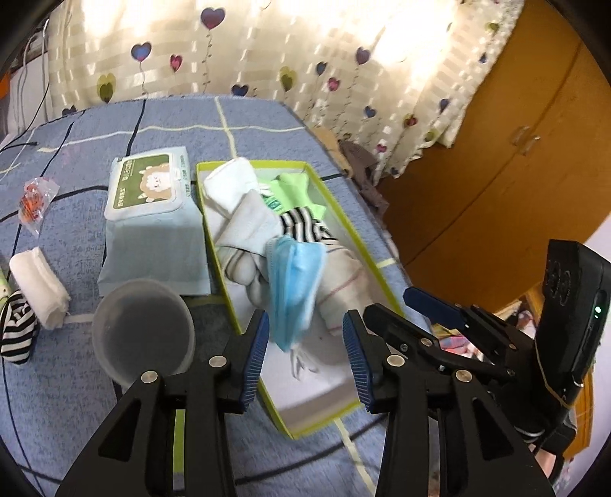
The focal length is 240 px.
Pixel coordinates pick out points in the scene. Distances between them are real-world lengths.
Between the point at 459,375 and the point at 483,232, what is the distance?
88.4 cm

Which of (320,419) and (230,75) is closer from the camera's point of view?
(320,419)

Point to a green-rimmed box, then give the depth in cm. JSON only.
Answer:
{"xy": [376, 275], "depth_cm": 24.2}

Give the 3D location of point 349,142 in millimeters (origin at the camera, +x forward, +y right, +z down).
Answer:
(829, 177, -443)

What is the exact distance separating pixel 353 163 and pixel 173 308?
2.637ft

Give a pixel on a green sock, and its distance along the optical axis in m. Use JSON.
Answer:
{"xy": [298, 191], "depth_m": 0.278}

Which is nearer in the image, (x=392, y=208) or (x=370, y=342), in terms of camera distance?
(x=370, y=342)

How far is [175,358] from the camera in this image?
0.371 ft

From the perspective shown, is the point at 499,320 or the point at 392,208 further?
the point at 392,208

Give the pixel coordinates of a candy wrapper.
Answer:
[34,199]

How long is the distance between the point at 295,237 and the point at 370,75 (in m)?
0.732

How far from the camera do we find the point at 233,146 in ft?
1.069

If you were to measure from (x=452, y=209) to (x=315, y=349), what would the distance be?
0.866m

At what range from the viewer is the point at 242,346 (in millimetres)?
88

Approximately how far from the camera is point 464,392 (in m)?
0.054

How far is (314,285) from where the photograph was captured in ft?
0.533

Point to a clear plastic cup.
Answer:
(143, 333)

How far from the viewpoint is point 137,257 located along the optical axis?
135 mm

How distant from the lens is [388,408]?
0.064 m

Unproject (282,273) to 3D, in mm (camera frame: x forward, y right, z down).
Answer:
(155, -14, 11)

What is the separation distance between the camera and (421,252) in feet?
3.131

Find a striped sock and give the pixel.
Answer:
[17,329]

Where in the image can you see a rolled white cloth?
(38, 283)
